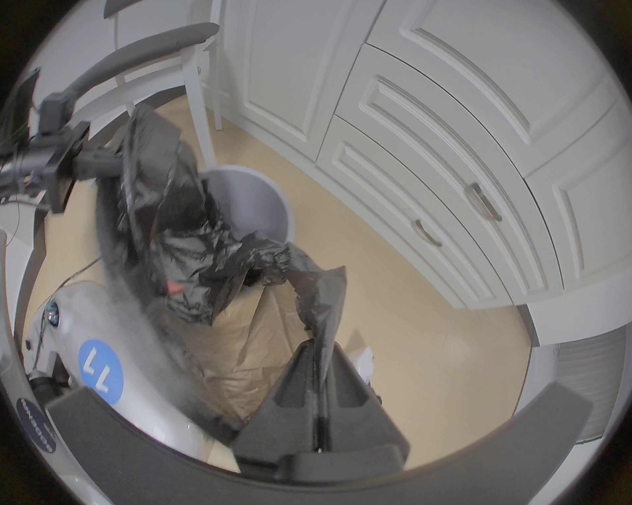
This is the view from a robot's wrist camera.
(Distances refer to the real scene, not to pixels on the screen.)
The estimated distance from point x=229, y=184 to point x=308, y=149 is 0.319 m.
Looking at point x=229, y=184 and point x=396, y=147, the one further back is point x=396, y=147.
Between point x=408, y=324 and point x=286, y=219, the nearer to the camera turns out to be point x=286, y=219.
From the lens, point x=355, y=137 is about 0.368 m away.
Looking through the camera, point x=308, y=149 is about 0.484 m away.
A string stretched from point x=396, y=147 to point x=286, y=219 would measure 0.300 m.
